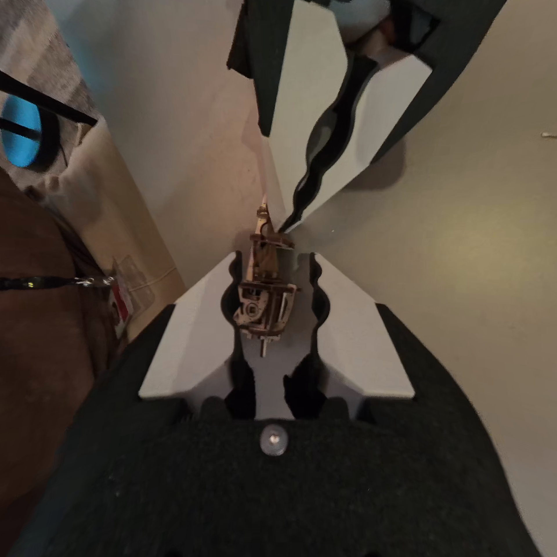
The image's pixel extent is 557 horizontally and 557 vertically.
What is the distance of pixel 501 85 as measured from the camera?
0.132 meters

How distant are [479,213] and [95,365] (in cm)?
40.9

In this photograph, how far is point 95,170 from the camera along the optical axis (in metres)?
0.310

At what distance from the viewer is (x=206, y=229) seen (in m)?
0.210

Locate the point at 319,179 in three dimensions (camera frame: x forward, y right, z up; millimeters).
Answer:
(124, 22, 52)

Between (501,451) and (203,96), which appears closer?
(501,451)

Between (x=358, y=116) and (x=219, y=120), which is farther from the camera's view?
(x=219, y=120)

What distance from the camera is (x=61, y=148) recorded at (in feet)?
4.304

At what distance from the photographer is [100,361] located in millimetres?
298

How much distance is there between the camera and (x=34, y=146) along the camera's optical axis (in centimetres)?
126.6

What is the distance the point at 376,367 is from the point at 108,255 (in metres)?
0.351

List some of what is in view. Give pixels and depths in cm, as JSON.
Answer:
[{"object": "laser-cut wooden model", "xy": [265, 304], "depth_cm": 14.9}, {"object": "beige tabletop", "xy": [452, 271], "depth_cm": 14.9}]

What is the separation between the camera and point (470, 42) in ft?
0.295

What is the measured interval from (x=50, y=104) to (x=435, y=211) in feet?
2.625

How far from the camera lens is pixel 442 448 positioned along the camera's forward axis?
52 millimetres

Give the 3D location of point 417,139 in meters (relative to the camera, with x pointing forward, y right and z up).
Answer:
(0.149, 0.088, 0.088)

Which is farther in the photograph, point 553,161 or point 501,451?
point 501,451

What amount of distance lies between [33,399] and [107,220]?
0.679 ft
